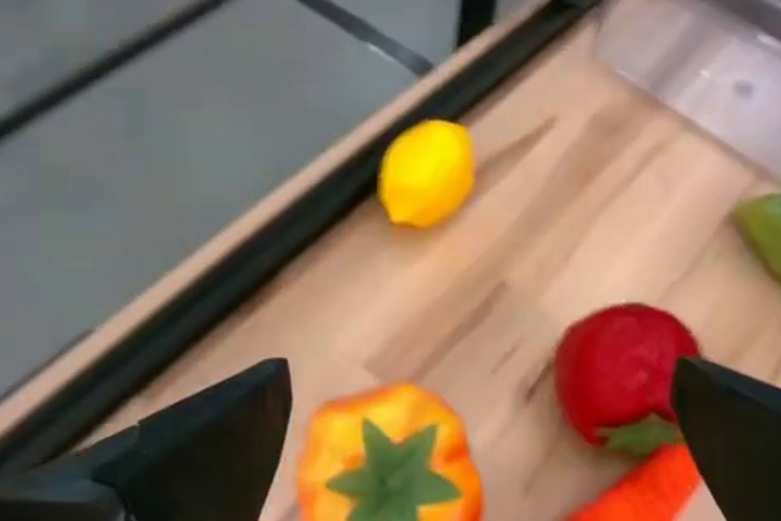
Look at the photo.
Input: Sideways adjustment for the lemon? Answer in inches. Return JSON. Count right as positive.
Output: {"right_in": -0.6}
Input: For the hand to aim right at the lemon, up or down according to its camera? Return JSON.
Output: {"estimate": "up"}
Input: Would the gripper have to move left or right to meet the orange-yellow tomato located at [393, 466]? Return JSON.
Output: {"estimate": "left"}
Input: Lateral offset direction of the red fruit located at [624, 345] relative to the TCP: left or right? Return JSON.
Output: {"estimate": "right"}
